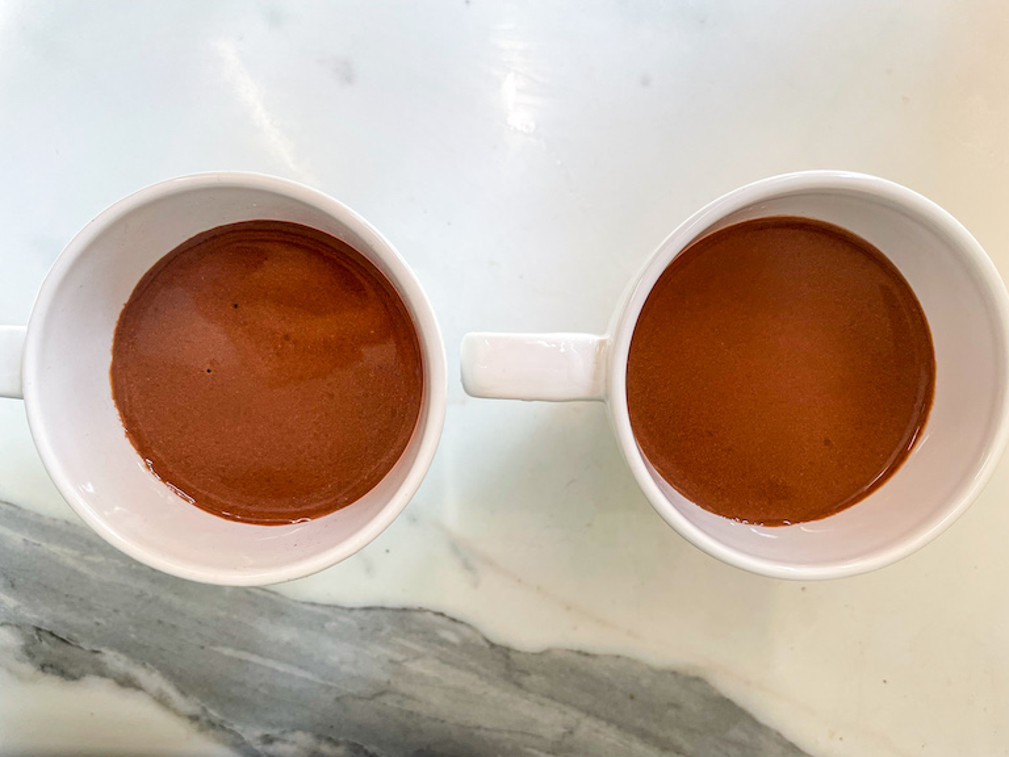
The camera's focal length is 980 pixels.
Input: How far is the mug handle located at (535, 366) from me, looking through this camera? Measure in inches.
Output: Depth: 7.8 in.
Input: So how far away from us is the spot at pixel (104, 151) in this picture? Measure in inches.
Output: About 9.9 in from the camera.
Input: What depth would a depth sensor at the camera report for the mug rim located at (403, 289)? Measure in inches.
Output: It's about 7.9 in away.
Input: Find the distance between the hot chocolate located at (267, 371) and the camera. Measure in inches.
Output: 9.4 in from the camera.
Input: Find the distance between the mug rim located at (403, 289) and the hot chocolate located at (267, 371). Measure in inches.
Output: Roughly 2.3 in.
